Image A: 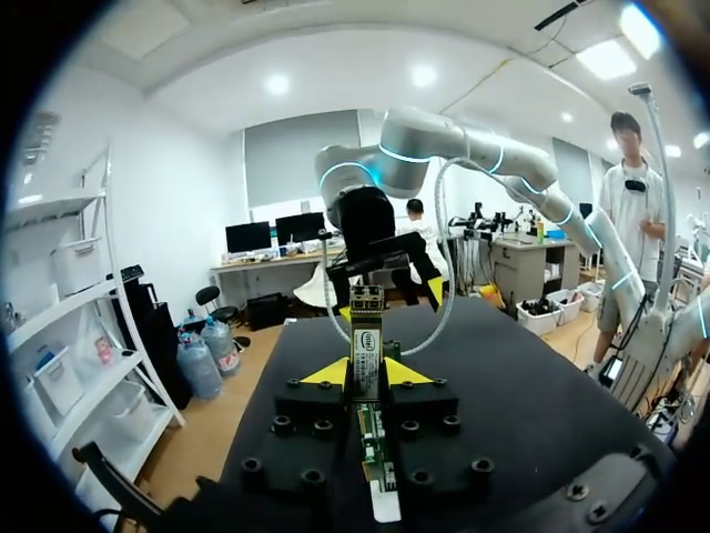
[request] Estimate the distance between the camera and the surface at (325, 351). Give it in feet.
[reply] 1.9 ft from the camera.
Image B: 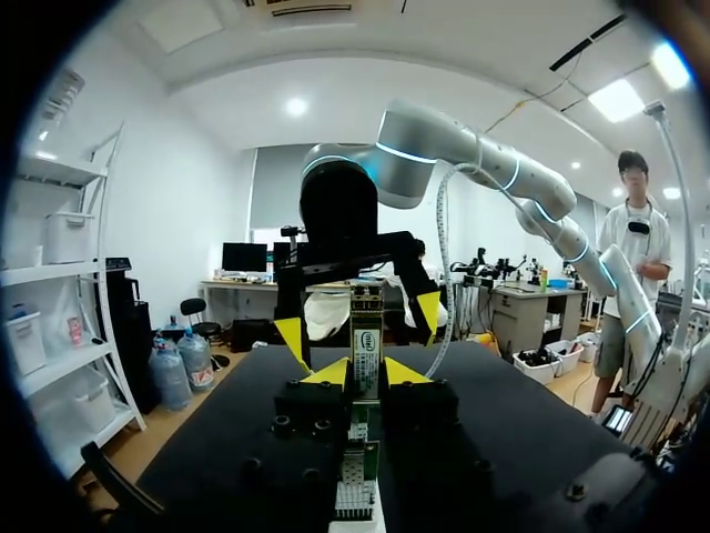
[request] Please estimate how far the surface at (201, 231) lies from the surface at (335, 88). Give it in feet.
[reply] Roughly 6.8 ft.
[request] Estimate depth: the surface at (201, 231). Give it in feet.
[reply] About 7.0 ft.
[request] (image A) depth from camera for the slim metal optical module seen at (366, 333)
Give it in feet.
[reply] Roughly 0.3 ft from the viewpoint.
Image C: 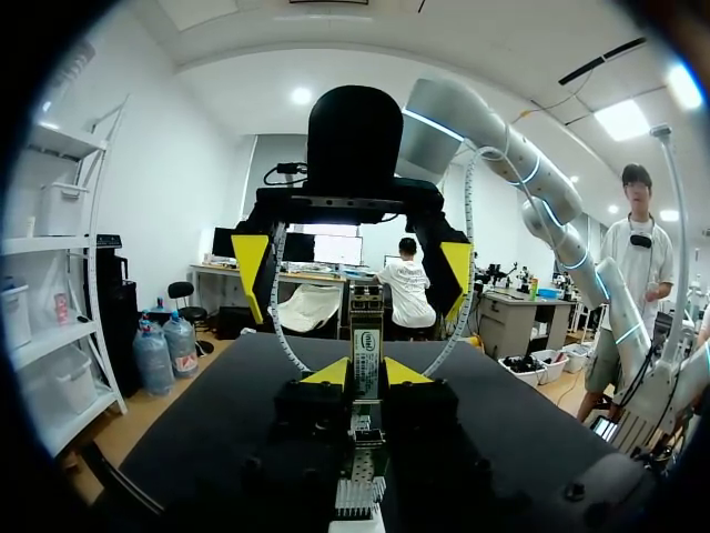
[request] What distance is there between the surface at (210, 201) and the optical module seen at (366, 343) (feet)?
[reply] Approximately 10.1 ft.
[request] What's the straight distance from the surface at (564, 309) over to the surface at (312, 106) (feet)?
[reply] It's about 11.4 ft.
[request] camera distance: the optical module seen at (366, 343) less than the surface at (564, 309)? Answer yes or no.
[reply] Yes
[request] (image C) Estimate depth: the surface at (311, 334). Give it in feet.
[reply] Estimated at 6.2 ft.
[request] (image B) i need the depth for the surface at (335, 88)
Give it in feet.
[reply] I'd say 5.5 ft.
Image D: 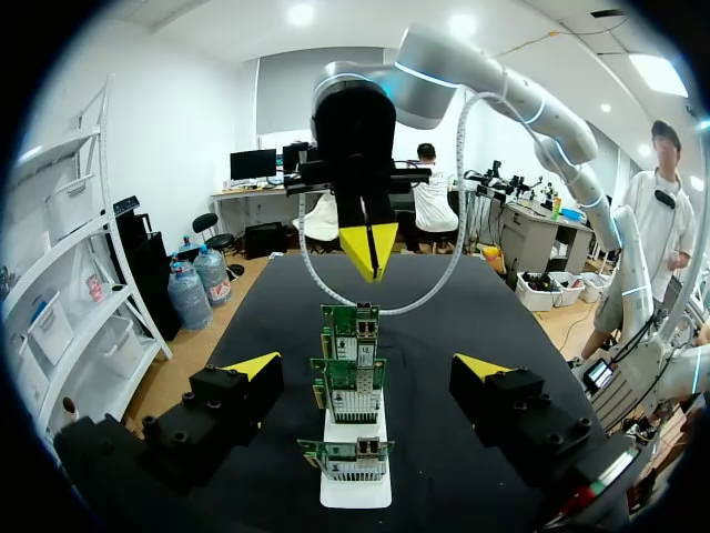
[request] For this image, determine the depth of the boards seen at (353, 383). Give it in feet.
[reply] Roughly 0.7 ft.
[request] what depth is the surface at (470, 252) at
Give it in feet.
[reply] Maybe 7.7 ft.
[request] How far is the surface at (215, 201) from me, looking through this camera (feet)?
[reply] It's roughly 7.6 ft from the lens.
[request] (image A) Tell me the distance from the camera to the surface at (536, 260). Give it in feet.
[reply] 5.6 ft or so.
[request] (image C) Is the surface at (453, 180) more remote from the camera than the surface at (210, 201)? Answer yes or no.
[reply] Yes
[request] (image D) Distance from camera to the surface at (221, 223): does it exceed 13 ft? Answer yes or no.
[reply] No
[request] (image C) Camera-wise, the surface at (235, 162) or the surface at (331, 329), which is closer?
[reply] The closer one is the surface at (331, 329).
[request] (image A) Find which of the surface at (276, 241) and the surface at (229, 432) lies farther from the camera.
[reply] The surface at (276, 241) sits farther back.
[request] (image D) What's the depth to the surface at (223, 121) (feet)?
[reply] Somewhere near 6.8 ft.
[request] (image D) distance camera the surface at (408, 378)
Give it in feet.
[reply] Roughly 1.1 ft.
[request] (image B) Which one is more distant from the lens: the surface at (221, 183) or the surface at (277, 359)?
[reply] I think the surface at (221, 183).
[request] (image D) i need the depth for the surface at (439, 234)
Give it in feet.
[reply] It's 7.0 ft away.
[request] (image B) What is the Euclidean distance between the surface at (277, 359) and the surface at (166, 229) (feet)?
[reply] roughly 6.5 ft
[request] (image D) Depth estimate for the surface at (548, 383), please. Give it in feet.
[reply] Somewhere near 0.9 ft.
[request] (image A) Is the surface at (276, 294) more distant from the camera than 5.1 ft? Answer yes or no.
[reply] Yes
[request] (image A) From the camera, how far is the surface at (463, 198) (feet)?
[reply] I'd say 9.7 ft.
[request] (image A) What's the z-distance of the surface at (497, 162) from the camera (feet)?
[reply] I'd estimate 1.3 ft.
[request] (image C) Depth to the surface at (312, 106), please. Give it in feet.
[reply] 6.7 ft.
